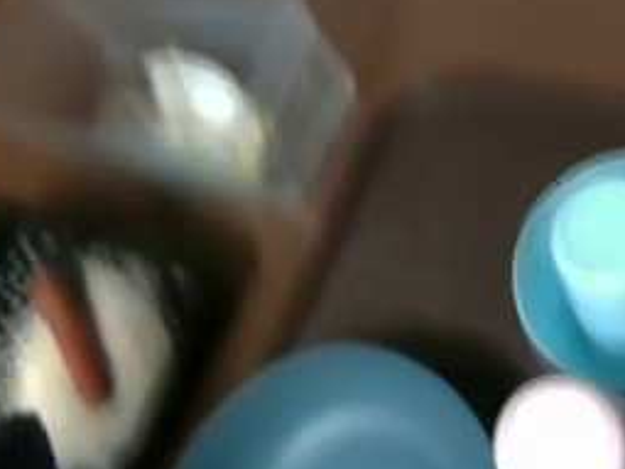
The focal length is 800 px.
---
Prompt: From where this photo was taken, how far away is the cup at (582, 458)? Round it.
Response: The cup at (582, 458) sits about 31 cm away.

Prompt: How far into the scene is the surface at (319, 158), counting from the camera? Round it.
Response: It's about 56 cm away.

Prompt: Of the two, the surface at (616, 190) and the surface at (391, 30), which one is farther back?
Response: The farther one is the surface at (391, 30).

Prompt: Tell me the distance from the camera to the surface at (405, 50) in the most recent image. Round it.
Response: Depth: 57 cm.

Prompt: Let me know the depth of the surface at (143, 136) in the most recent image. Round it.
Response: I'd say 62 cm.

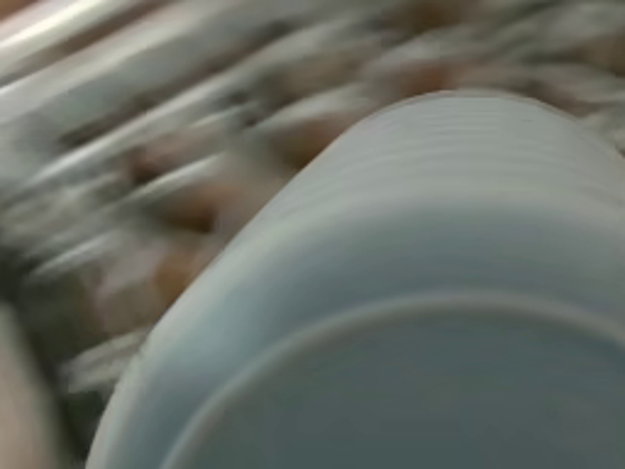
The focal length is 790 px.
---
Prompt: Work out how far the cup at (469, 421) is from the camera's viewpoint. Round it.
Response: Estimated at 7 cm.

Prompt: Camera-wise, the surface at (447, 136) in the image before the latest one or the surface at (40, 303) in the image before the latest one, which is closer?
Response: the surface at (447, 136) in the image before the latest one

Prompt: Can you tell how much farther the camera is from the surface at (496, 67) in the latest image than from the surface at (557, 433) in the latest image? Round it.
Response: Close to 25 cm.

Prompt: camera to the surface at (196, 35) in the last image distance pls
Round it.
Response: Approximately 31 cm.

